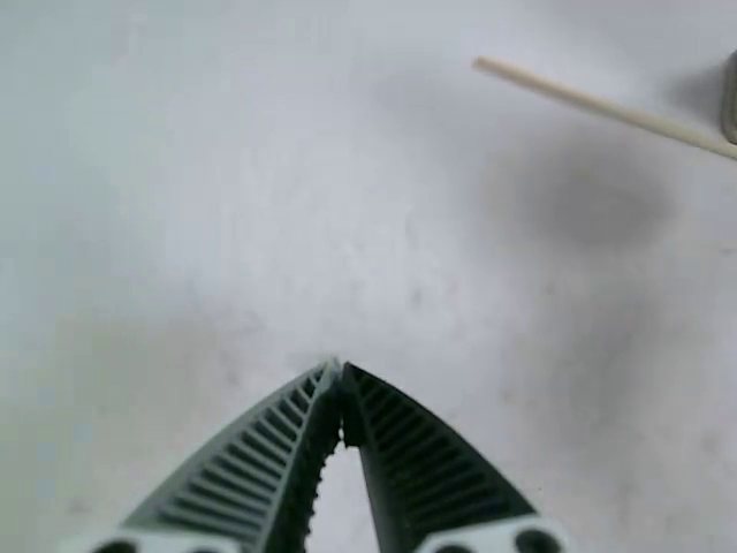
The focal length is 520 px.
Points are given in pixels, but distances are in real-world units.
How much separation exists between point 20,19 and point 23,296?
0.14m

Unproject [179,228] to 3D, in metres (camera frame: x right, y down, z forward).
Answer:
(-0.076, -0.018, 0.224)

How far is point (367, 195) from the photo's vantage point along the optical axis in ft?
0.74

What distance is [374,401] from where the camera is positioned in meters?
0.11

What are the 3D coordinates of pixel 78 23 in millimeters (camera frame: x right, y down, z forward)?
(-136, -121, 257)

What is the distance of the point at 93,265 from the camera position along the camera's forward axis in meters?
0.22

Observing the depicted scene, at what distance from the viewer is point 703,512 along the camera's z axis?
19.1 cm

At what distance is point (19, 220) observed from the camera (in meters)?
0.23

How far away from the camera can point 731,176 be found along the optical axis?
0.22 m

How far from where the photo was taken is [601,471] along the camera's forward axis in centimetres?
19.5

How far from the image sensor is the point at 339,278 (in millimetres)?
216

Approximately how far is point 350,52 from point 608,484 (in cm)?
21.2

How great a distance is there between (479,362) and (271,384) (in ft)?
0.27

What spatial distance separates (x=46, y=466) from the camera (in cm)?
19.9

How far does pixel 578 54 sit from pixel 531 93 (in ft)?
0.10

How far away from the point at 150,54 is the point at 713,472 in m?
0.30

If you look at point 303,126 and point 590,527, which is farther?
point 303,126

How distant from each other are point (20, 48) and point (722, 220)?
0.33 metres

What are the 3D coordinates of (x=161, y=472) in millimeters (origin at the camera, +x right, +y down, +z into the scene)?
(-73, 76, 198)
